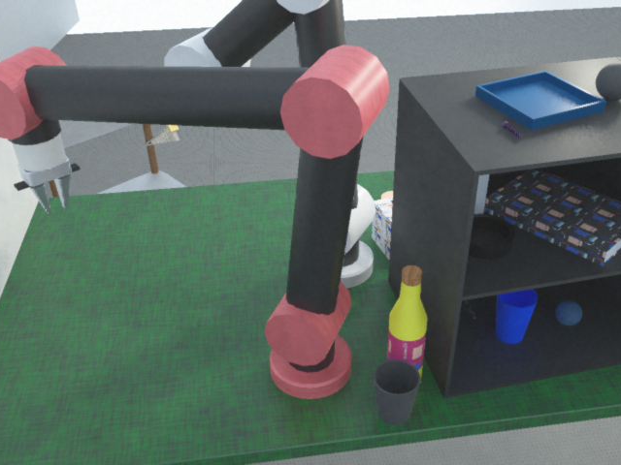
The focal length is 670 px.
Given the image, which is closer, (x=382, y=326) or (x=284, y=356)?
(x=284, y=356)

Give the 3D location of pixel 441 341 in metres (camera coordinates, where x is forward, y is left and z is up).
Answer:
(1.065, -0.211, -0.175)

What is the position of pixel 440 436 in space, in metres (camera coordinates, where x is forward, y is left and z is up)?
(1.059, -0.207, -0.326)

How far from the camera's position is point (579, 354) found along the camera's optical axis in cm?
115.7

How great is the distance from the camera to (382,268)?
4.528ft

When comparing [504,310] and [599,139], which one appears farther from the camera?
[504,310]

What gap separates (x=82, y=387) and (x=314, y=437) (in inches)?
15.94

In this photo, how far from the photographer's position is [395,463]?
6.660 ft

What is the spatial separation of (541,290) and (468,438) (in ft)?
3.154

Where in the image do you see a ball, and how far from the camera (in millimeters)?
[569,313], 1188 millimeters

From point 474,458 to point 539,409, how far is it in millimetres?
1054

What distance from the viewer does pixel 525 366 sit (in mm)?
1137

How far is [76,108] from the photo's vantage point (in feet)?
3.175

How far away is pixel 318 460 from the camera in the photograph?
6.720ft

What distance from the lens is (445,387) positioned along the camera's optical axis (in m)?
1.079

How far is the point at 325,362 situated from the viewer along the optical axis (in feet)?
3.621

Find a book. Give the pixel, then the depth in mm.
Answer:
(567, 214), 1089 mm

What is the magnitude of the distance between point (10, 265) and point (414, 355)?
2.843 ft

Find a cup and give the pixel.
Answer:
(514, 316)

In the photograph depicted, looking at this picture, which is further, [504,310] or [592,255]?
[504,310]
